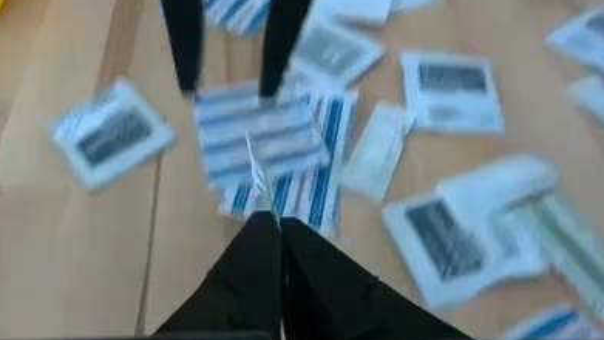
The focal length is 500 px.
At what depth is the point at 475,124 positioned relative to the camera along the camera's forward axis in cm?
27.3

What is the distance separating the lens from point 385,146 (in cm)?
26.0

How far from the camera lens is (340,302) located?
0.071 metres

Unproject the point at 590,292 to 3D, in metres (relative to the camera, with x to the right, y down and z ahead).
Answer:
(0.117, 0.050, 0.222)

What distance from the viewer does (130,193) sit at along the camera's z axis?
23.1 cm

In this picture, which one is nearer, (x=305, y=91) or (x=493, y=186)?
(x=493, y=186)

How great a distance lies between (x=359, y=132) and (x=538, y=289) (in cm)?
10.5

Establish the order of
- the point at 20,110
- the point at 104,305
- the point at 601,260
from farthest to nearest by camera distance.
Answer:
the point at 20,110 → the point at 601,260 → the point at 104,305

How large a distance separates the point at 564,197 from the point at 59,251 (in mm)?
233

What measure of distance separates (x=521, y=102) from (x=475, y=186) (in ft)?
0.223

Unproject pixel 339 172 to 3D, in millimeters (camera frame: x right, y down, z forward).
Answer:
(17, 1, 248)

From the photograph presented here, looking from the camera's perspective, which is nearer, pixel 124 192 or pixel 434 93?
pixel 124 192

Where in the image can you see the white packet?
(260,200)

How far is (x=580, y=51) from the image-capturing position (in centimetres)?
31.2

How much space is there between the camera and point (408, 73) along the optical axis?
0.957 feet

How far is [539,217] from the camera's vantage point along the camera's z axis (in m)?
0.241

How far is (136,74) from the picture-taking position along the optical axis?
0.908ft

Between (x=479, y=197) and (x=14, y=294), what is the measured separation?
21.1 cm
